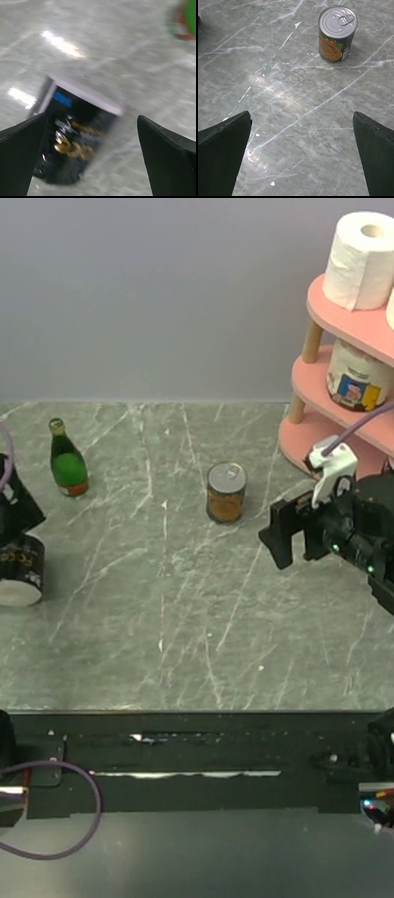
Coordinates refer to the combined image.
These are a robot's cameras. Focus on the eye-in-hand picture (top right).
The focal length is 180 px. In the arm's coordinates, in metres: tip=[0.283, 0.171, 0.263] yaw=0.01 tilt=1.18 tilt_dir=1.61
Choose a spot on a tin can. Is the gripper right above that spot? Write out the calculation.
Tin can: at (337, 33)
Spot straight below the gripper: (315, 137)
Error right in the image ~ 0.047 m
Error up in the image ~ 0.183 m
Image right, in the arm's axes = (cos(yaw), sin(yaw)) = (cos(0.01), sin(0.01)) = (1.000, 0.010)
Image up, in the arm's axes = (-sin(yaw), cos(yaw)) = (-0.010, 1.000)
Move = error right * image right + error up * image up = 0.047 * (1.000, 0.010) + 0.183 * (-0.010, 1.000) = (0.045, 0.183) m
Target = tip + move = (0.283, 0.171) + (0.045, 0.183) = (0.328, 0.354) m
Length of the move = sqrt(0.045**2 + 0.183**2) = 0.188 m
Lined up (within 0.02 m)? 0.188 >= 0.02, so no
